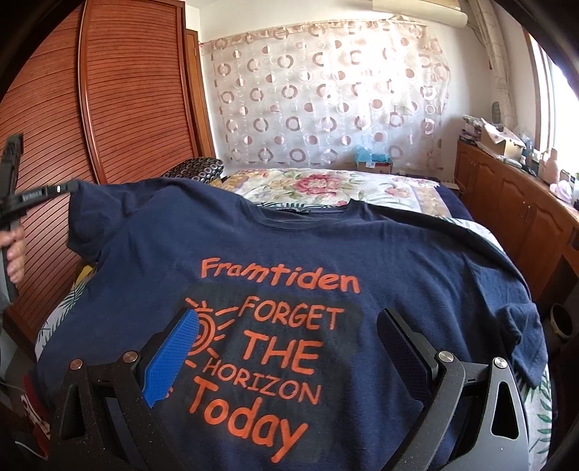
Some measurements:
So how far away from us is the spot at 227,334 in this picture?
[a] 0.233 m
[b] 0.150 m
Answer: [b] 0.150 m
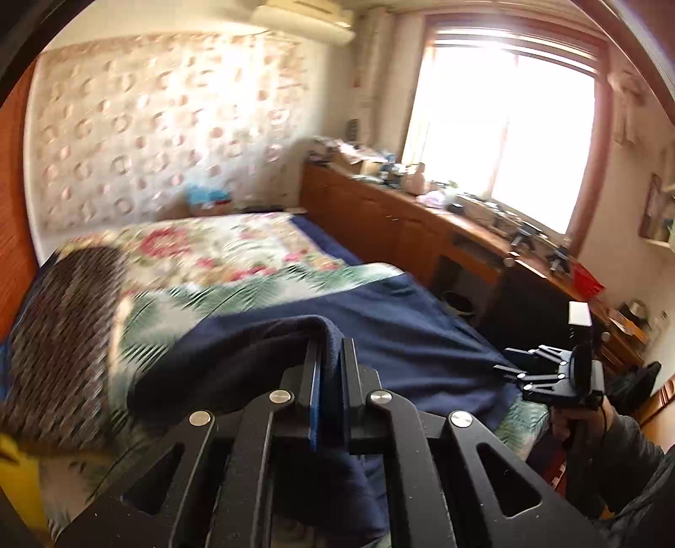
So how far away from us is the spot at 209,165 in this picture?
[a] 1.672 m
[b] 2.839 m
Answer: [a] 1.672 m
